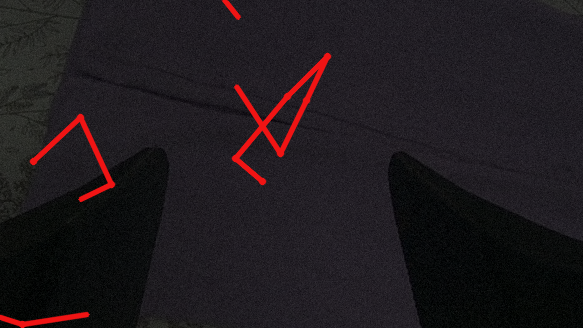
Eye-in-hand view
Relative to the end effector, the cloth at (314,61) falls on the right.
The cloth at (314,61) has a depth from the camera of 29.8 centimetres.
